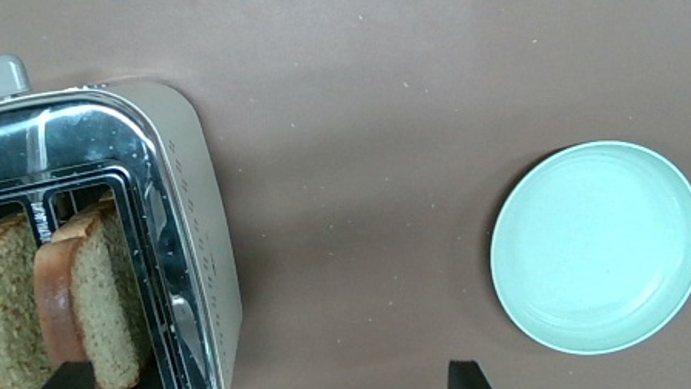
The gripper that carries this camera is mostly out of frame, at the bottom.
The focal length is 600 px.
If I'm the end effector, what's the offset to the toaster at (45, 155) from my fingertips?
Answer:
Left 0.141 m, then up 0.042 m, then forward 0.176 m.
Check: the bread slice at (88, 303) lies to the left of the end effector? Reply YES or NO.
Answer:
YES.
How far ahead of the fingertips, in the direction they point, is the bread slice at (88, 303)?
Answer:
Approximately 0.157 m.
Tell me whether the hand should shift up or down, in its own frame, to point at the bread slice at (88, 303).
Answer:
Down.
